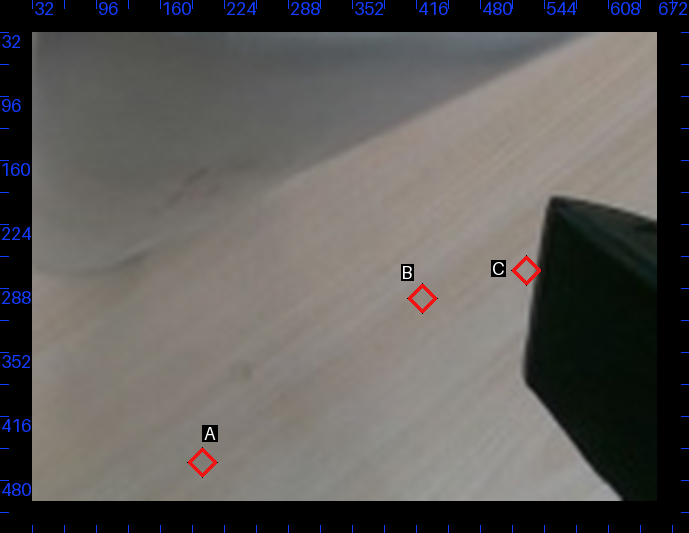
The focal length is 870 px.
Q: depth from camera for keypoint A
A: Approximately 25.2cm
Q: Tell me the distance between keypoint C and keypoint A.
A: Approximately 11.9cm
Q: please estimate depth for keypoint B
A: Approximately 28.1cm
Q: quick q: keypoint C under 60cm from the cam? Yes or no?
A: Yes
